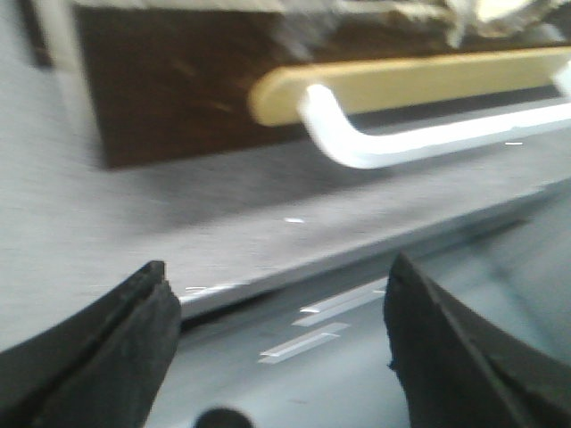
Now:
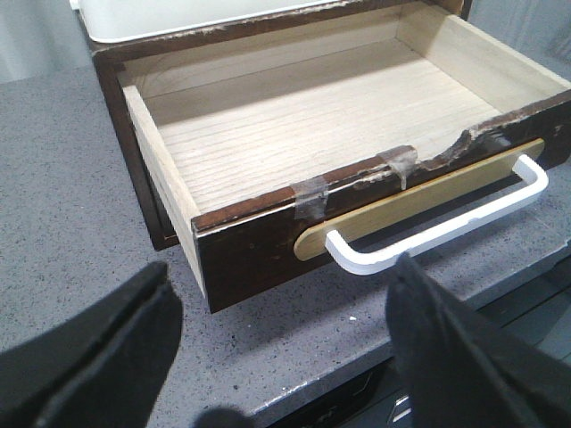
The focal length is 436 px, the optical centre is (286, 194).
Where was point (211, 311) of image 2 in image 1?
[101, 169]
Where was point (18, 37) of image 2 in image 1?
out of view
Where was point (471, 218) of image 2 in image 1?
[513, 124]
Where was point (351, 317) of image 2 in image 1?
[290, 219]
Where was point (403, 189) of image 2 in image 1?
[446, 50]
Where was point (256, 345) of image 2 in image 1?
[167, 228]
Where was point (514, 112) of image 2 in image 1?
out of view
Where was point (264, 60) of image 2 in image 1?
out of view
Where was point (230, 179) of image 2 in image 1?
out of view
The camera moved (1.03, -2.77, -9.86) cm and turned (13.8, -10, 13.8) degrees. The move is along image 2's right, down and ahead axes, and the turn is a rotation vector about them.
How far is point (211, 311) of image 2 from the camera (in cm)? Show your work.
Same point in image 1: (101, 169)
Lens distortion: small
Without the rotation = (101, 169) rotated by (-13.8, 10, -13.8) degrees = (193, 308)
Shift in x = 193 − 211 = -18 px
Pixels from centre = 193 − 286 = -93 px
Depth = (focal length × move right − pixels from centre × move ahead) ÷ shift = (436 × 1.03 − (-93) × (-9.86)) ÷ (-18) = (449.08 − 916.98) ÷ (-18) = -467.9 ÷ (-18) = 26.0 cm
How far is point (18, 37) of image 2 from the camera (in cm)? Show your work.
Same point in image 1: out of view, so can't triangulate
Depth ≈ 66.2 cm
